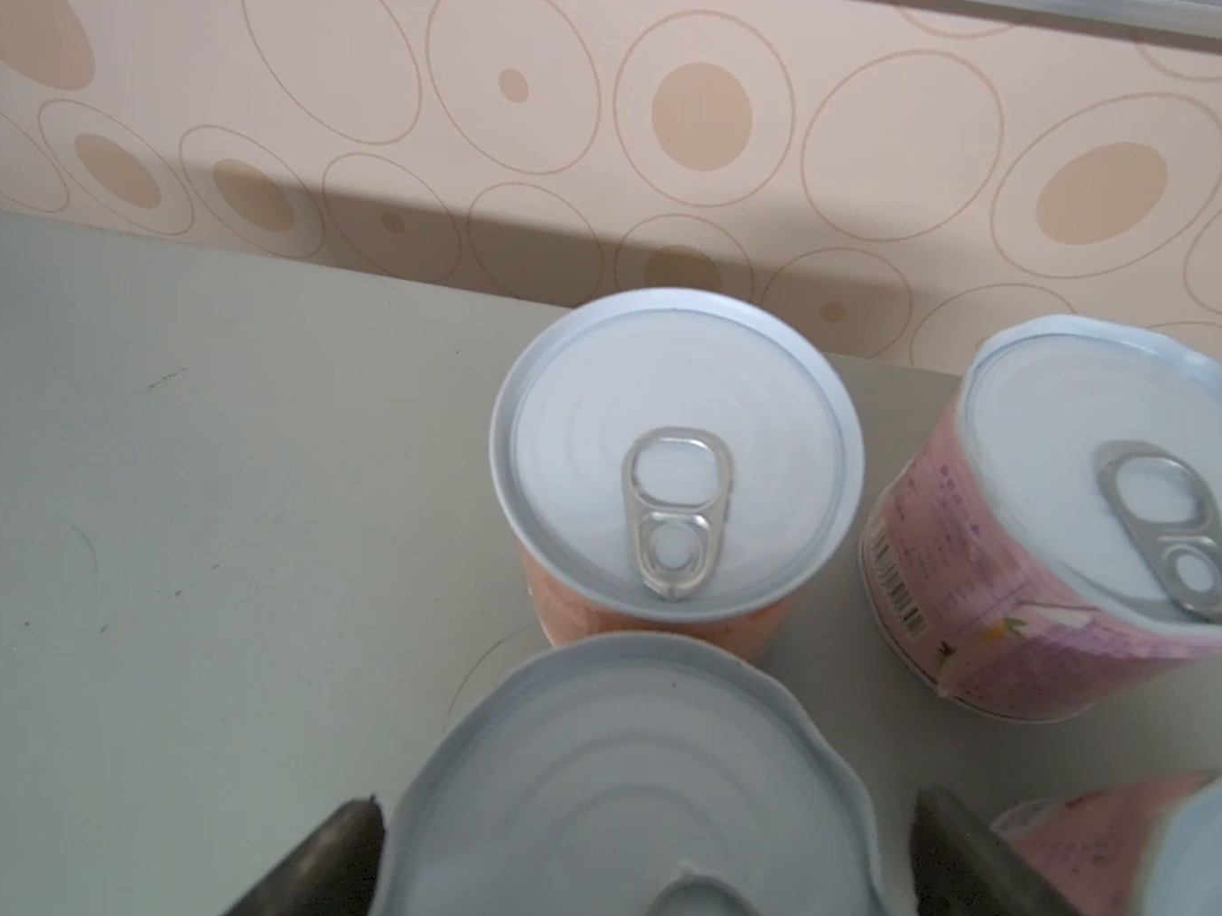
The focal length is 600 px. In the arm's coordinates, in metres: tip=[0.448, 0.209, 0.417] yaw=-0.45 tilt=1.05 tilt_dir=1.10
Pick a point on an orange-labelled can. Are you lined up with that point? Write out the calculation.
Orange-labelled can: at (674, 471)
Spot straight below the gripper: (641, 826)
Offset right in the picture ≈ 0.007 m
Offset up in the picture ≈ 0.058 m
Picture right, in the arm's axes = (cos(yaw), sin(yaw)) = (cos(-0.45), sin(-0.45)) = (0.900, -0.435)
Picture up, in the arm's axes = (-sin(yaw), cos(yaw)) = (0.435, 0.900)
Move = offset right · picture right + offset up · picture up = 0.007 · (0.900, -0.435) + 0.058 · (0.435, 0.900) = (0.032, 0.049) m
Goal = tip + move = (0.448, 0.209) + (0.032, 0.049) = (0.480, 0.258) m
Distance to move = √(0.032² + 0.049²) = 0.059 m
Lined up (within 0.02 m)? 0.059 ≥ 0.02, so no
